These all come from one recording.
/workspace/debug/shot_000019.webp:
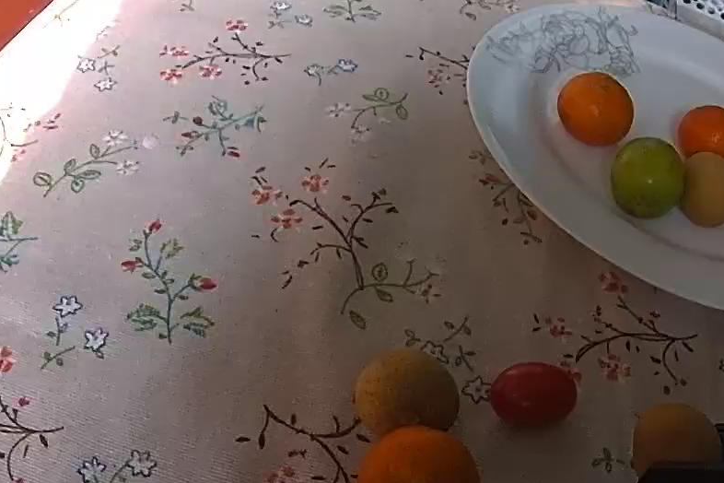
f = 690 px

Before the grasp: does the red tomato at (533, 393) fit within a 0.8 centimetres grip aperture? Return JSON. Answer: {"answer": false}
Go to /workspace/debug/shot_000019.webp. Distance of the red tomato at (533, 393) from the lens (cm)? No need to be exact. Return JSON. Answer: {"answer_cm": 20}
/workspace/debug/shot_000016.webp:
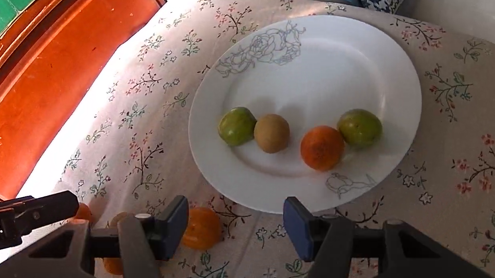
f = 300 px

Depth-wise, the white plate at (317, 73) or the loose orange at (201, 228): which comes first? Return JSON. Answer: {"answer": "loose orange"}
